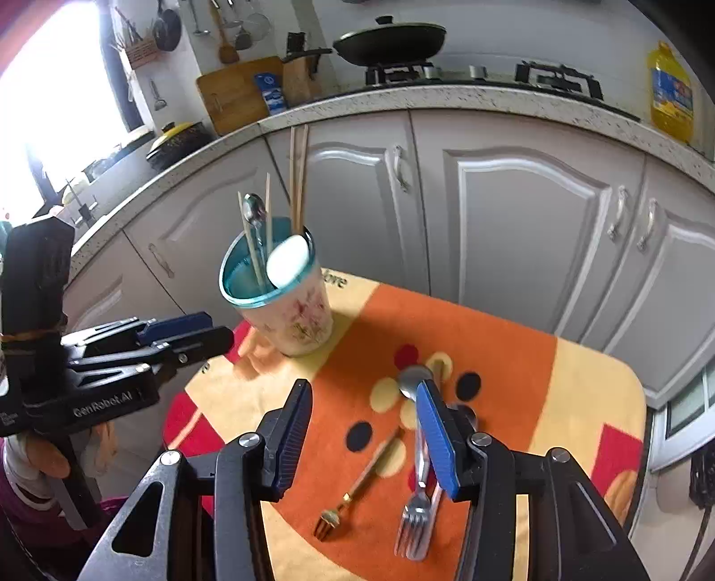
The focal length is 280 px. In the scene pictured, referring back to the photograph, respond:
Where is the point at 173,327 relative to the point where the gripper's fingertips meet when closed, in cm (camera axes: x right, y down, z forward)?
(-13.7, -2.9, 3.9)

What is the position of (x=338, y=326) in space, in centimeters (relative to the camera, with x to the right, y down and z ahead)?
(-2.8, 1.2, 37.2)

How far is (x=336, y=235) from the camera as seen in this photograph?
0.813 metres

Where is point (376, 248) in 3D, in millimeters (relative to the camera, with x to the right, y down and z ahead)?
(49, -193, 758)

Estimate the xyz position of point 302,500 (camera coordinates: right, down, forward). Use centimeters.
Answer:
(-5.7, 18.4, 22.8)

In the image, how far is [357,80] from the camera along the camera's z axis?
32.74 inches

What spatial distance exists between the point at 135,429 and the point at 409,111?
103.5cm

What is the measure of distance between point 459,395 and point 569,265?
410 mm

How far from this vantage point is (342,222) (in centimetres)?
75.2

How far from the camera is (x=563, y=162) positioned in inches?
12.14

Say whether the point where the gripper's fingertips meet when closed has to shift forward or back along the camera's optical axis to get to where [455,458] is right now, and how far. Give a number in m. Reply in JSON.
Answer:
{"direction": "back", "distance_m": 0.058}

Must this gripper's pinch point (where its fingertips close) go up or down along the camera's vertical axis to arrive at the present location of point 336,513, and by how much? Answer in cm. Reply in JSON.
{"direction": "down", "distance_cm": 14.8}

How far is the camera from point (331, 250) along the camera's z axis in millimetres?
893

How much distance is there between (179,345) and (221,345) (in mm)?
29

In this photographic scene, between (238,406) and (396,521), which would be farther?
(238,406)

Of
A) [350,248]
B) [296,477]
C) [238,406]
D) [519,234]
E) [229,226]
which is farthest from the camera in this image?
[350,248]

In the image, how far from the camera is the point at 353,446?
0.851 ft

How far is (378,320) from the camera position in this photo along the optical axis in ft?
1.190

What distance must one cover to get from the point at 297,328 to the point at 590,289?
58.1cm

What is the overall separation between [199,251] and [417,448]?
67.4cm

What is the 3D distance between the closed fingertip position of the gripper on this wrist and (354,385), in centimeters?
18.3

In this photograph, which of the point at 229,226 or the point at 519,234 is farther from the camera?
the point at 229,226

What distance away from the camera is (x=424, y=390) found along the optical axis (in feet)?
0.361

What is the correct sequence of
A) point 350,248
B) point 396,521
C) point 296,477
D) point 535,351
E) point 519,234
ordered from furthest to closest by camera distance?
point 350,248
point 519,234
point 535,351
point 296,477
point 396,521

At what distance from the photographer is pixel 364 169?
57.1cm

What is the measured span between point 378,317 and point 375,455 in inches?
7.09

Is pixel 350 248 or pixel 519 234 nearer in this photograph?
pixel 519 234
